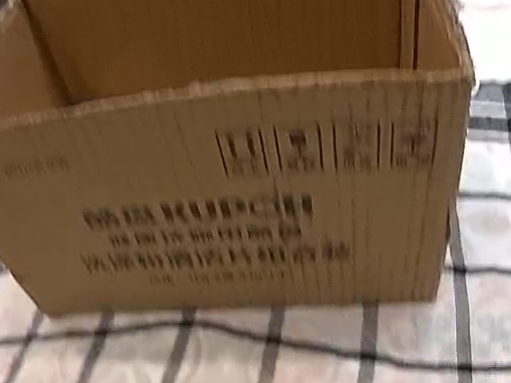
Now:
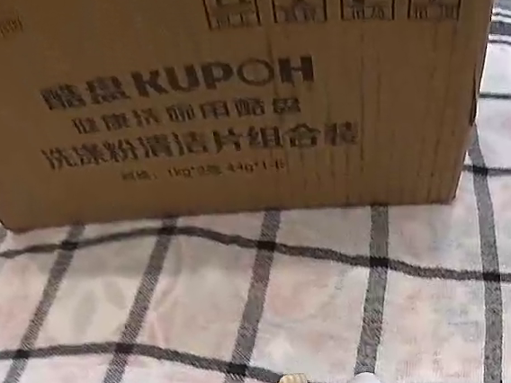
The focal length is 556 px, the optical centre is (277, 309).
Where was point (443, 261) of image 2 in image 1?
[423, 354]
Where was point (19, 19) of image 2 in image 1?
[65, 158]
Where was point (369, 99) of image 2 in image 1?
[359, 227]
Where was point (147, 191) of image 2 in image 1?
[170, 291]
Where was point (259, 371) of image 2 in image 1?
out of view
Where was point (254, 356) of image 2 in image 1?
out of view
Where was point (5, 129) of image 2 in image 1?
[50, 238]
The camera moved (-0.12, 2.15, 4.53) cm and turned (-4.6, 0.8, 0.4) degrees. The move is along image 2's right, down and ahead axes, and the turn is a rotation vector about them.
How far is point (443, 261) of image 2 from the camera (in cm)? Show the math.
Same point in image 1: (423, 354)
Lens distortion: too large to triangulate
Depth by eye ≈ 23.7 cm
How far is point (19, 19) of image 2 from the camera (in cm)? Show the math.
Same point in image 1: (65, 158)
Lens distortion: too large to triangulate
Depth by eye ≈ 15.4 cm
